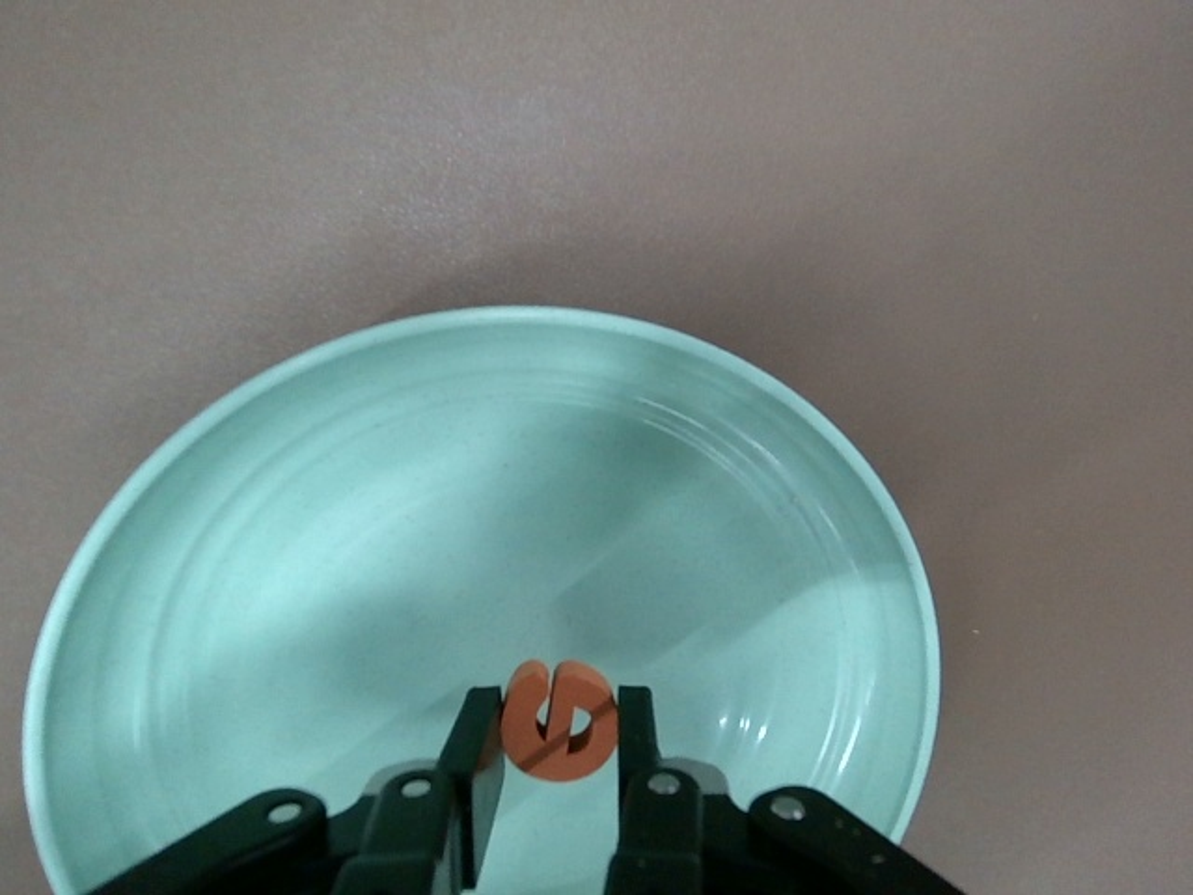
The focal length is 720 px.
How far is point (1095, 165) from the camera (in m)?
0.182
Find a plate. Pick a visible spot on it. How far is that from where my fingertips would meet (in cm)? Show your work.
Where the fingertips would meet: pixel (556, 728), depth ≈ 16.4 cm
Plate: pixel (444, 498), depth ≈ 16.3 cm
Ahead = object depth - fingertip depth = 16.3 - 16.4 = -0.1 cm
Right of the fingertips ≈ -2.5 cm
Down from the fingertips ≈ -5.3 cm
Total distance = √(ahead² + right² + down²) = √((-0.1)² + (-2.5)² + (-5.3)²) = 5.9 cm
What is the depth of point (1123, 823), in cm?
22.8
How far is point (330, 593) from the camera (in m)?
0.163
